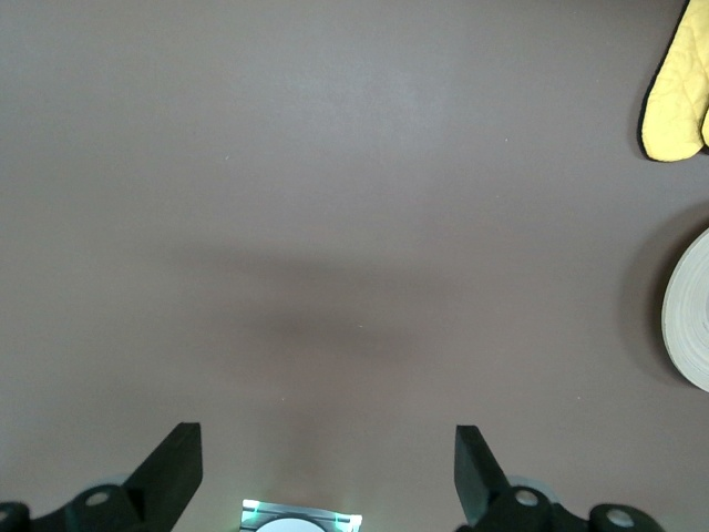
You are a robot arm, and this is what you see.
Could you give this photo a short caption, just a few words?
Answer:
Gripper above a mostly bare grey surface
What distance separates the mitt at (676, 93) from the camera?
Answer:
548 mm
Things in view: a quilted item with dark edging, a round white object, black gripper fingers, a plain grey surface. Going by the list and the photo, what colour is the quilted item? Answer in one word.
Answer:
Yellow
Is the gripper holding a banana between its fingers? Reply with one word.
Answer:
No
